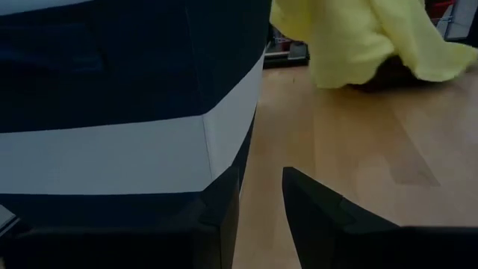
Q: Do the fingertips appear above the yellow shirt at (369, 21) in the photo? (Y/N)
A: N
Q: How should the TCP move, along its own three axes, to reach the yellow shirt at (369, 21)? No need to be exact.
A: right by 19 cm, up by 10 cm and forward by 32 cm
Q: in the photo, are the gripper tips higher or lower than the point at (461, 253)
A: higher
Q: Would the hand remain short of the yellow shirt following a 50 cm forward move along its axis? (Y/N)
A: N
